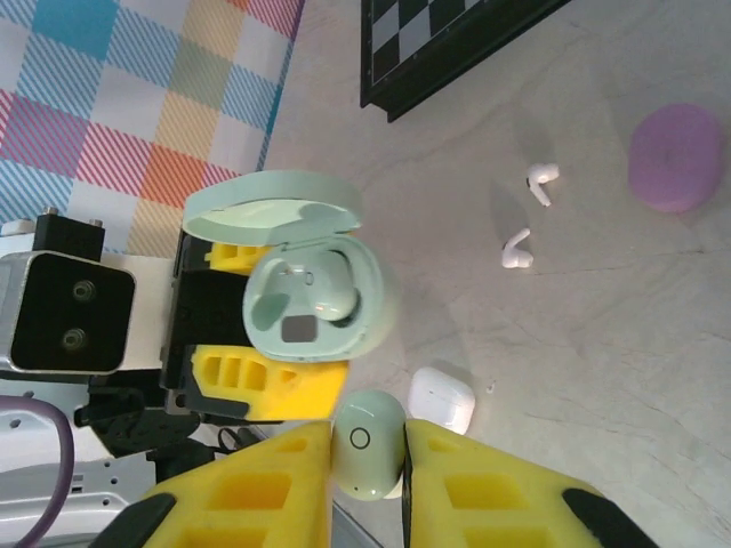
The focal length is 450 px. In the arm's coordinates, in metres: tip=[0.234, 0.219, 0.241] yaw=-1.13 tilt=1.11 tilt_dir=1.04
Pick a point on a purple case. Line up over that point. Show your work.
Purple case: at (677, 156)
Going straight down, the gripper lands at: (697, 442)
Gap right in the picture ≈ 0.034 m, ignoring height (the point only appears left of the landing spot because of the viewpoint)
Gap up in the picture ≈ 0.147 m
Picture right, in the arm's axes = (cos(yaw), sin(yaw)) = (cos(-1.13), sin(-1.13)) = (0.427, -0.904)
Picture up, in the arm's axes = (-sin(yaw), cos(yaw)) = (0.904, 0.427)
Move = gap right × picture right + gap up × picture up = 0.034 × (0.427, -0.904) + 0.147 × (0.904, 0.427) = (0.147, 0.032) m
New position = tip + move = (0.234, 0.219) + (0.147, 0.032) = (0.381, 0.251) m
Distance to move = √(0.147² + 0.032²) = 0.150 m
Lined up before moving (within 0.02 m)? 0.150 ≥ 0.02, so no
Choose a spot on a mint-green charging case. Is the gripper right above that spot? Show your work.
Mint-green charging case: at (314, 297)
Going straight down, the gripper lands at: (697, 442)
Gap right in the picture ≈ -0.029 m
Gap up in the picture ≈ 0.041 m
Picture right, in the arm's axes = (cos(yaw), sin(yaw)) = (cos(-1.13), sin(-1.13)) = (0.427, -0.904)
Picture up, in the arm's axes = (-sin(yaw), cos(yaw)) = (0.904, 0.427)
Move = gap right × picture right + gap up × picture up = -0.029 × (0.427, -0.904) + 0.041 × (0.904, 0.427) = (0.025, 0.044) m
New position = tip + move = (0.234, 0.219) + (0.025, 0.044) = (0.259, 0.263) m
Distance to move = √(0.025² + 0.044²) = 0.051 m
Lined up (within 0.02 m)? 0.051 ≥ 0.02, so no
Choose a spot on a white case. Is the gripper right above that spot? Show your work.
White case: at (442, 400)
Going straight down, the gripper lands at: (697, 442)
Gap right in the picture ≈ -0.153 m
Gap up in the picture ≈ 0.034 m
Picture right, in the arm's axes = (cos(yaw), sin(yaw)) = (cos(-1.13), sin(-1.13)) = (0.427, -0.904)
Picture up, in the arm's axes = (-sin(yaw), cos(yaw)) = (0.904, 0.427)
Move = gap right × picture right + gap up × picture up = -0.153 × (0.427, -0.904) + 0.034 × (0.904, 0.427) = (-0.035, 0.153) m
New position = tip + move = (0.234, 0.219) + (-0.035, 0.153) = (0.199, 0.372) m
Distance to move = √((-0.035)² + 0.153²) = 0.157 m
Lined up (within 0.02 m)? 0.157 ≥ 0.02, so no
